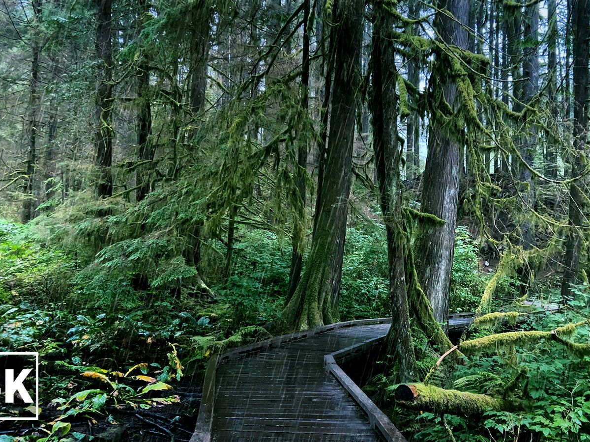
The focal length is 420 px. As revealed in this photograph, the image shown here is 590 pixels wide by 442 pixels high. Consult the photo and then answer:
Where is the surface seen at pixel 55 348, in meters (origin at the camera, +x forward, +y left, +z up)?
(8.74, 4.82, -2.58)

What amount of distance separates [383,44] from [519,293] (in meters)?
8.62

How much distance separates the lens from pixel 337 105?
10648mm

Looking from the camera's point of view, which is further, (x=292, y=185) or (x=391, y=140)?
(x=292, y=185)

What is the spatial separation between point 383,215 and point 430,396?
3.23m

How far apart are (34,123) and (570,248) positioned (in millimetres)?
19685

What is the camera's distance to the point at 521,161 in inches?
244

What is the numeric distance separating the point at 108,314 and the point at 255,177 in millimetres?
4809

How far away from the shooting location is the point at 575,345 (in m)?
4.58

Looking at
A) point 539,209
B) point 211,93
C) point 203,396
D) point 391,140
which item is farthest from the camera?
point 211,93

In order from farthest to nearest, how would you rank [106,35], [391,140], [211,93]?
[211,93] > [106,35] > [391,140]

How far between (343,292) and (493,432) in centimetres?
922

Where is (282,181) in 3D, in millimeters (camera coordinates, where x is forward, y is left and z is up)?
(9266, 268, 858)

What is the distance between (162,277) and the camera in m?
8.17

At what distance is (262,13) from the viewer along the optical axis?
11.1 m

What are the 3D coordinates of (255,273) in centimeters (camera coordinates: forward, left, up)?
(1312, 120, -162)

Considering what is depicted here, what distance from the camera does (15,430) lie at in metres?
6.04

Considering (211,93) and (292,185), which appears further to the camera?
(211,93)

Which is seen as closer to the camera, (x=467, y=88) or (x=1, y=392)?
(x=467, y=88)

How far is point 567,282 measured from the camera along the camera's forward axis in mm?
10274

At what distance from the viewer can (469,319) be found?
12.9 meters

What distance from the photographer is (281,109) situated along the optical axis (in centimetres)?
933

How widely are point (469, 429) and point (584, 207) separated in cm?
764
